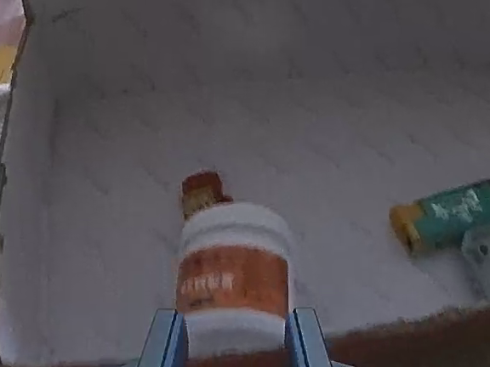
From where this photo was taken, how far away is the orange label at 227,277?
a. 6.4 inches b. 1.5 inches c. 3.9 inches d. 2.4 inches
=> a. 6.4 inches
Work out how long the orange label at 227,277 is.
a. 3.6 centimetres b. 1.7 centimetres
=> a. 3.6 centimetres
